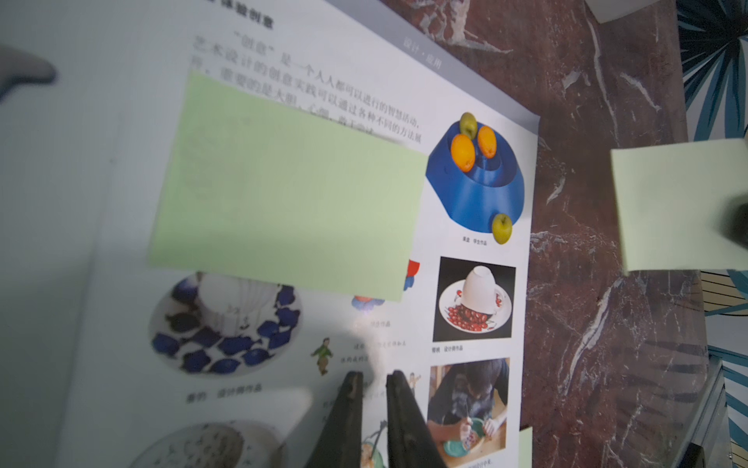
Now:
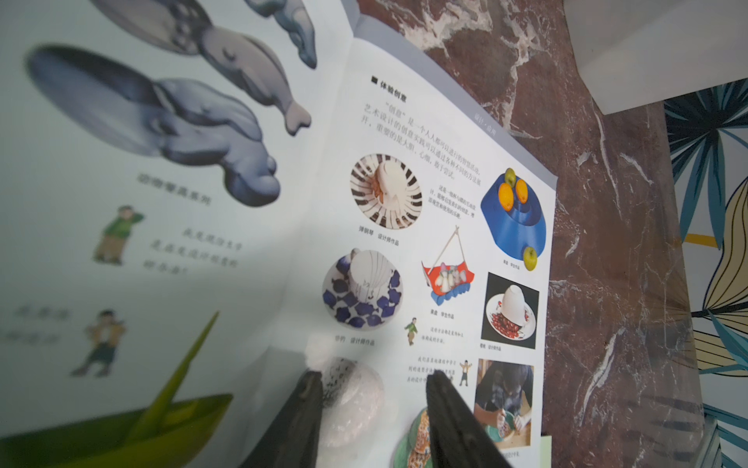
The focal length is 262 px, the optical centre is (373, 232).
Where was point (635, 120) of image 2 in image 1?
[640, 32]
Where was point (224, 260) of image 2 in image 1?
out of view
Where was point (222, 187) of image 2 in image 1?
out of view
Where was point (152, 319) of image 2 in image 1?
out of view
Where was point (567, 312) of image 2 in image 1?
[549, 269]
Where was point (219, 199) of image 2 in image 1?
out of view
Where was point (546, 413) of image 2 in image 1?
[521, 389]
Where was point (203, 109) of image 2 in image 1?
out of view
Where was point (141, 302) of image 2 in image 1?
out of view
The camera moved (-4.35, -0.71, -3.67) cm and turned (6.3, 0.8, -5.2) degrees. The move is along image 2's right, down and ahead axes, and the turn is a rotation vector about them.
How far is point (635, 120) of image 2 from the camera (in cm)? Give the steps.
Same point in image 1: (640, 32)
Lens distortion: small, but non-square pixels can throw off triangulation
Estimated depth ~ 35.4 cm
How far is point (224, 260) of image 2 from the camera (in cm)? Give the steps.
Same point in image 1: out of view, so can't triangulate
Estimated depth ~ 8.6 cm
